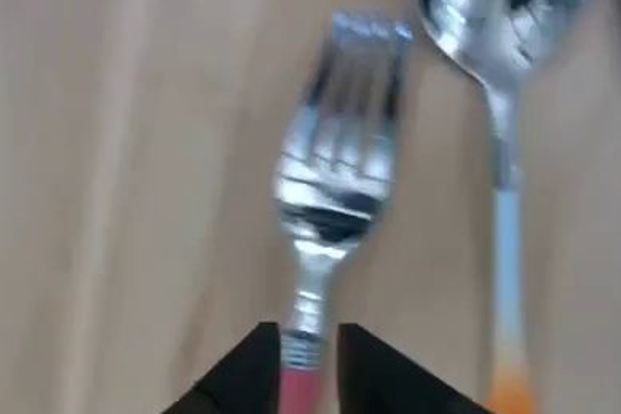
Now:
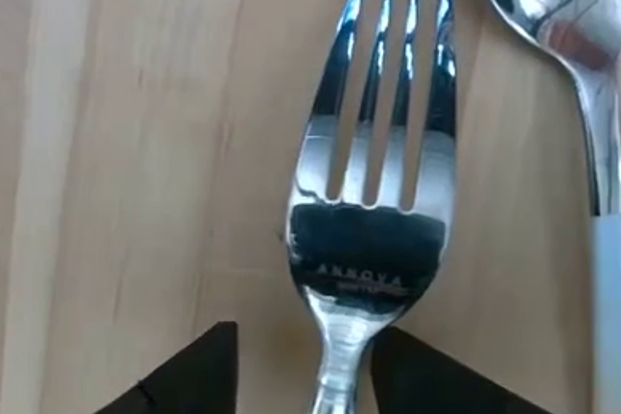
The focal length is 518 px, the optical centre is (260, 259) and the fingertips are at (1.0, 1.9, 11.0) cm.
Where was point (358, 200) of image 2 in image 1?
[327, 166]
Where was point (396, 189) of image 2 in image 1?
[356, 165]
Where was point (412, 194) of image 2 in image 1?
[367, 169]
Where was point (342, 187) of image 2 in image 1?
[314, 159]
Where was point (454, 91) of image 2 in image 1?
[397, 91]
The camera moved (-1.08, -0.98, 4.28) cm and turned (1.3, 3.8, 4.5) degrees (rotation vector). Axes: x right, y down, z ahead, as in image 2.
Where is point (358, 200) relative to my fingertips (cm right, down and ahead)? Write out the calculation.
Same point in image 1: (327, 166)
Lens distortion: small
With the camera's turn undone = (327, 166) rotated by (-1.3, -3.8, -4.5) degrees = (285, 175)
Shift in x = 285 − 358 = -73 px
Pixels from centre = 285 − 260 = 25 px
Depth = (focal length × move right − pixels from centre × move ahead) / shift = (518 × (-1.08) − 25 × 4.28) / (-73) = (-559.44 − 107) / (-73) = -666.44 / (-73) = 9.1 cm
Right of the camera = (x − centre x) × depth / focal length = (358 − 260) × 9.1 / 518 = 1.7 cm
Down from the camera = (y − centre y) × depth / focal length = (200 − 259) × 9.1 / 518 = -1.0 cm
From the fingertips = (right, down, depth) − fingertips = (1.7, -1.0, 9.1) − (1.0, 1.9, 11.0) = (0.7, -2.9, -1.9) cm
Between the fingers? no
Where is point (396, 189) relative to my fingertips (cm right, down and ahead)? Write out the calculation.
Same point in image 1: (356, 165)
Lens distortion: small
With the camera's turn undone = (356, 165) rotated by (-1.3, -3.8, -4.5) degrees = (313, 172)
Shift in x = 313 − 396 = -83 px
Pixels from centre = 313 − 260 = 53 px
Depth = (focal length × move right − pixels from centre × move ahead) / shift = (518 × (-1.08) − 53 × 4.28) / (-83) = (-559.44 − 226.84) / (-83) = -786.28 / (-83) = 9.5 cm
Right of the camera = (x − centre x) × depth / focal length = (396 − 260) × 9.5 / 518 = 2.5 cm
Down from the camera = (y − centre y) × depth / focal length = (189 − 259) × 9.5 / 518 = -1.3 cm
From the fingertips = (right, down, depth) − fingertips = (2.5, -1.3, 9.5) − (1.0, 1.9, 11.0) = (1.5, -3.2, -1.5) cm
Between the fingers? no
